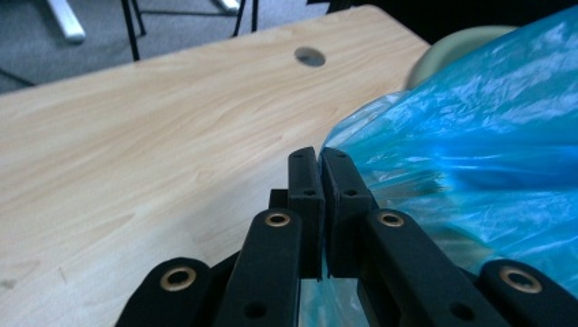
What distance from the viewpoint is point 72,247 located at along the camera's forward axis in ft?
0.780

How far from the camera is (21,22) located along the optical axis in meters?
1.218

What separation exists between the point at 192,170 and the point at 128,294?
0.122 metres

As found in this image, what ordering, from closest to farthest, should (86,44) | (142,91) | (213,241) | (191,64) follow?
(213,241) → (142,91) → (191,64) → (86,44)

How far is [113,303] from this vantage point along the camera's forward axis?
222 mm

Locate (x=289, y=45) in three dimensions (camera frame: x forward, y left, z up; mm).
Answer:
(459, -3, 183)

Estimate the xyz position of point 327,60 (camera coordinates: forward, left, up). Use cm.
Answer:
(45.5, -6.2, 15.8)

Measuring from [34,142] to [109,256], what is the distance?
14.5cm

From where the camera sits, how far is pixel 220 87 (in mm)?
375

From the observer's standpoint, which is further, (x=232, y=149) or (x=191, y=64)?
(x=191, y=64)

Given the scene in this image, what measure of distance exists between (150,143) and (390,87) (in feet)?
1.129

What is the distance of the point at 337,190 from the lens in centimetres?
8.1

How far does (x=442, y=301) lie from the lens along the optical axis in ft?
0.158

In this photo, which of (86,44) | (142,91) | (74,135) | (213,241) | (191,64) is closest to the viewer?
(213,241)

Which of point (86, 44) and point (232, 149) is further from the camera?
point (86, 44)

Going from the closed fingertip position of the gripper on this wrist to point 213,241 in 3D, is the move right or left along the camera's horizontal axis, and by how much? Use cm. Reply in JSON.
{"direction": "left", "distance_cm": 7.7}

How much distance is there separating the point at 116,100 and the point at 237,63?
16.2 centimetres

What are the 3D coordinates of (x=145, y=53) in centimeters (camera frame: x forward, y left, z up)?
(124.4, 60.3, 46.4)

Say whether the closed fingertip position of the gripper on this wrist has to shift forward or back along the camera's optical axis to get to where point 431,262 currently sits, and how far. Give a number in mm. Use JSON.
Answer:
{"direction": "back", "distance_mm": 55}

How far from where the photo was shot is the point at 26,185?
258mm

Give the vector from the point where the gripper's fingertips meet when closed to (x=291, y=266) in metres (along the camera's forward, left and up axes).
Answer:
(-0.055, 0.010, -0.013)

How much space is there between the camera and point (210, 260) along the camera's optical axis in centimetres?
25.3

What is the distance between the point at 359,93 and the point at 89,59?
1.210 meters

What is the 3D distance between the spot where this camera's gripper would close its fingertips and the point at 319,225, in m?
0.035

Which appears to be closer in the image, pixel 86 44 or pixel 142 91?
pixel 142 91

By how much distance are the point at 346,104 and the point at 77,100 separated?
0.324 meters

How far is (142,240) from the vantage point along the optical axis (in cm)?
25.2
